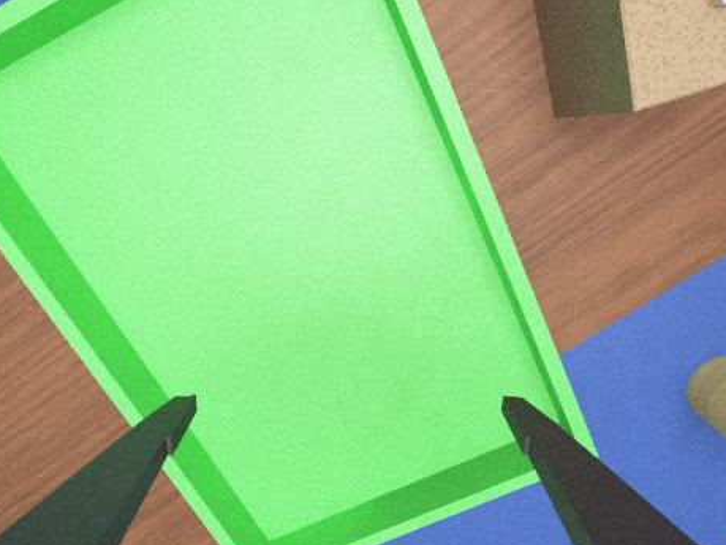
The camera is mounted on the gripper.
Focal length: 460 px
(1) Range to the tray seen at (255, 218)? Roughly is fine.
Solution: 9 inches
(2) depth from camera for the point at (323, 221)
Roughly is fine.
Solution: 9 inches
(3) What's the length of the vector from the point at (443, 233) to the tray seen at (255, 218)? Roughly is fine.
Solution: 4 inches
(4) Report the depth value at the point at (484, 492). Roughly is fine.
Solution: 9 inches
